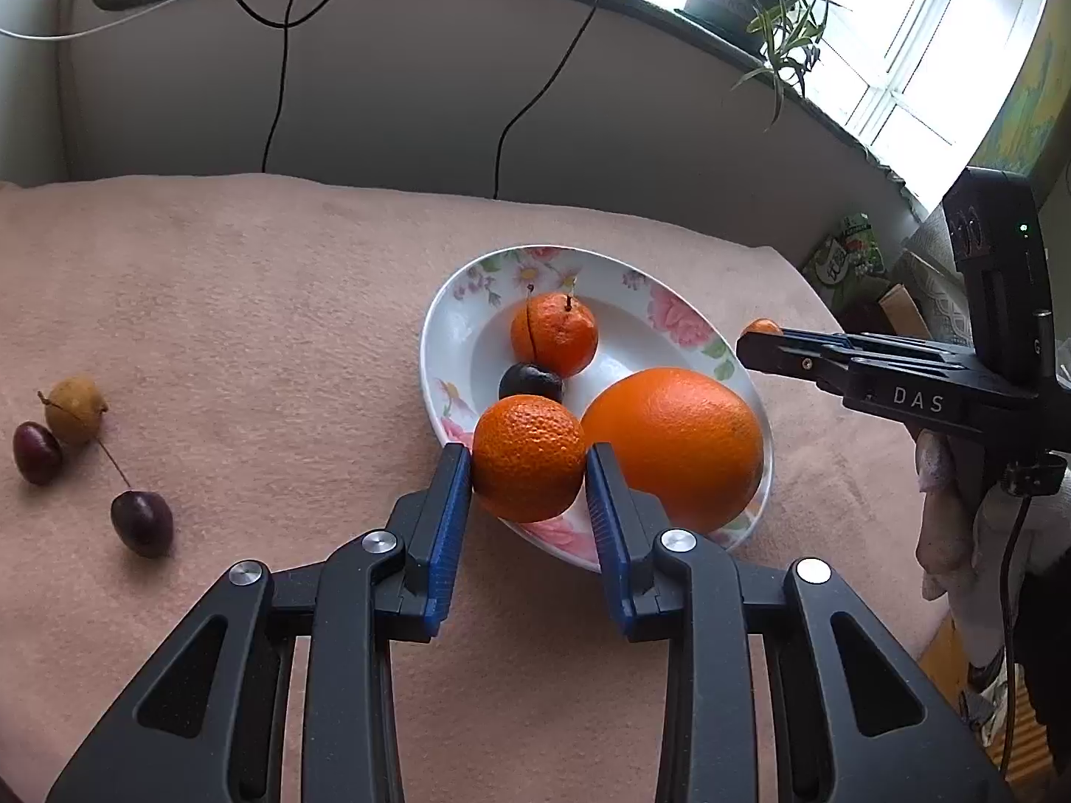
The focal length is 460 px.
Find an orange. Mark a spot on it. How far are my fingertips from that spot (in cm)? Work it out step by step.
Where the fingertips would meet: at (528, 458), depth ≈ 13.1 cm
Orange: at (529, 458), depth ≈ 11.2 cm
Forward = object depth - fingertip depth = 11.2 - 13.1 = -1.9 cm
Right of the fingertips ≈ 0.0 cm
Down from the fingertips ≈ -0.5 cm
Total distance = sqrt(forward^2 + right^2 + down^2) = sqrt((-1.9)^2 + 0.0^2 + (-0.5)^2) = 2.0 cm
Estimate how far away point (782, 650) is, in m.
0.056
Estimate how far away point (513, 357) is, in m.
0.217
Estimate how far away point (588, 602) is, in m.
0.152
